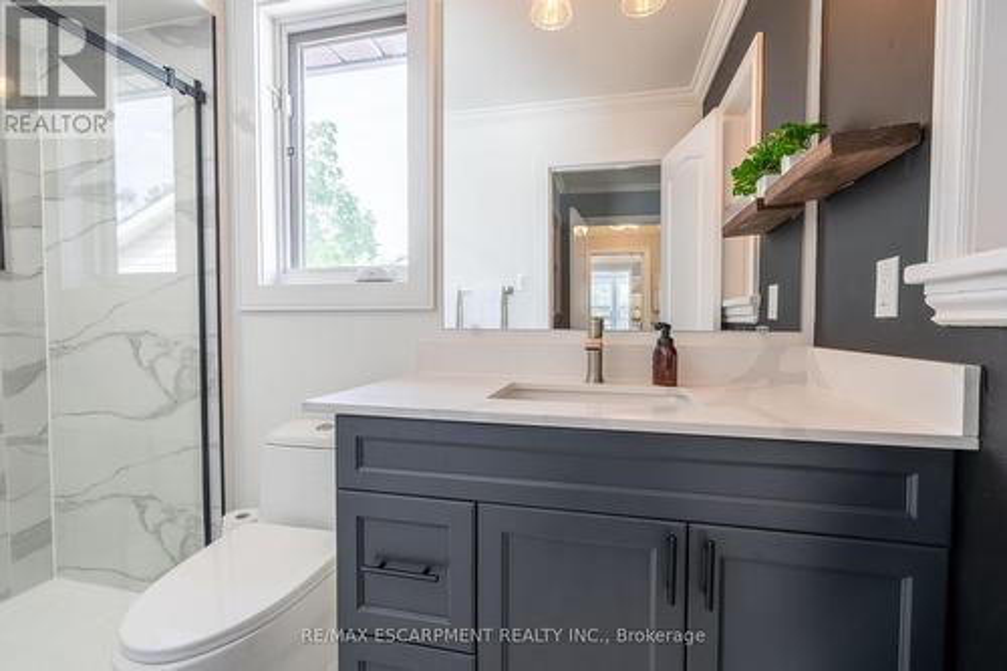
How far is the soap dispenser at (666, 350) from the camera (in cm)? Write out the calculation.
Opposite edges: (665, 322), (664, 386)
Real span ~ 18.3 cm
Span in pixels = sqrt((665 - 664)**2 + (386 - 322)**2) = 64 px
Focal length ~ 500 px
Depth = focal length * real span / span in pixels = 500 * 18.3 / 64 = 143.0 cm
